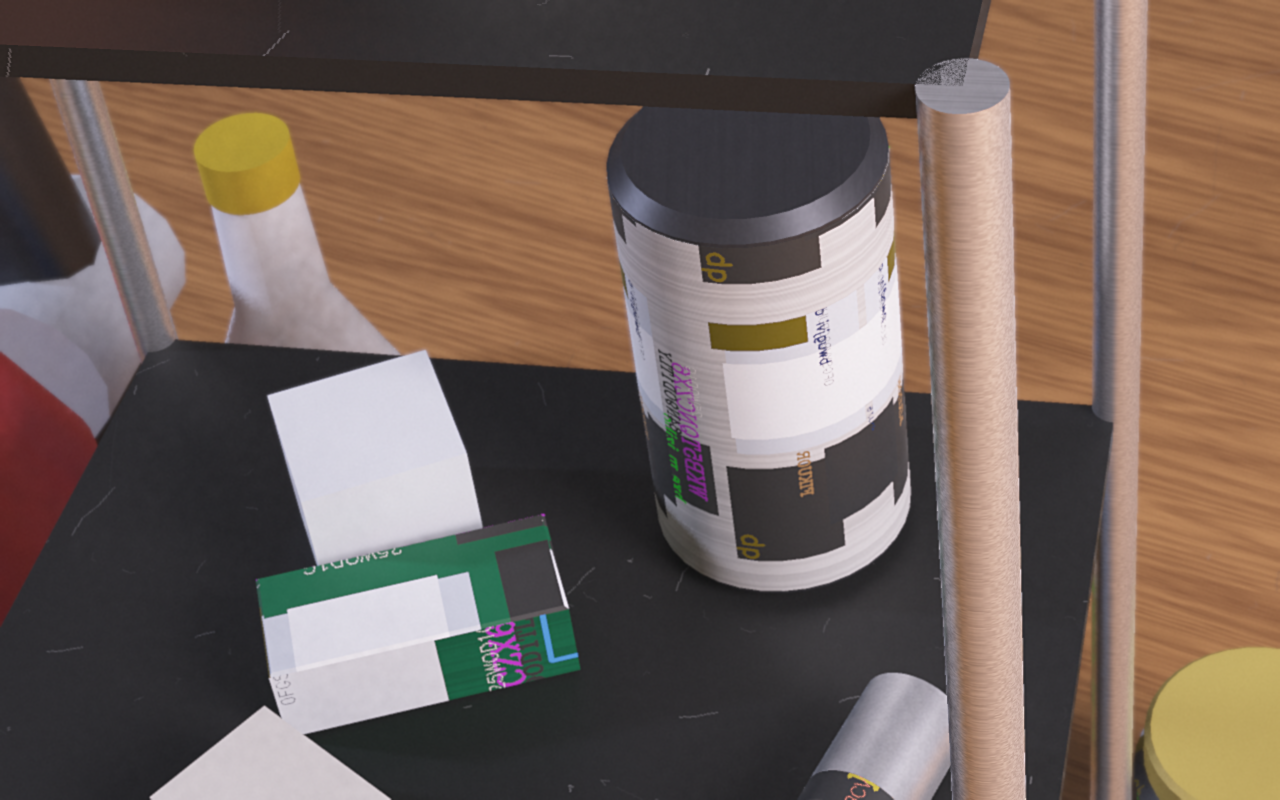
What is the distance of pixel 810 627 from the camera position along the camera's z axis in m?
0.658

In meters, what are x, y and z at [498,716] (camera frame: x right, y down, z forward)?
(-0.035, 0.078, 0.648)

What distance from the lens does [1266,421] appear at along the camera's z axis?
1.098 m

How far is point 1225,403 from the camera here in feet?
3.637

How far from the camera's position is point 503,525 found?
0.663 m

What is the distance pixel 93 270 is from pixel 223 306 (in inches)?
8.39

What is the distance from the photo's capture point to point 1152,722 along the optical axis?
2.777 feet

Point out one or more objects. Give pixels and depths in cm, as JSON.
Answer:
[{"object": "block", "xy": [375, 459], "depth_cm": 65.9}]

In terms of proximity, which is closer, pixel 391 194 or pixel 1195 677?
pixel 1195 677

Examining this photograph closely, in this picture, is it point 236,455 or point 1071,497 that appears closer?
point 1071,497

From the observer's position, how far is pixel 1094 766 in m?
0.801

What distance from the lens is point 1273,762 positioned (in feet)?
2.720

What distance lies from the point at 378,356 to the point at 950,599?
1.197 ft

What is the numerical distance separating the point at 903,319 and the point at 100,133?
0.528 metres

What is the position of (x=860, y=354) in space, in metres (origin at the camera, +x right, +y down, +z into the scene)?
(0.052, -0.011, 0.620)

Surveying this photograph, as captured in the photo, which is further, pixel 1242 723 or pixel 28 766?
pixel 1242 723

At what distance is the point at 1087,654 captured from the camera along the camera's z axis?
1.015 meters

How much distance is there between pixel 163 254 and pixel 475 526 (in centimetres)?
41.8
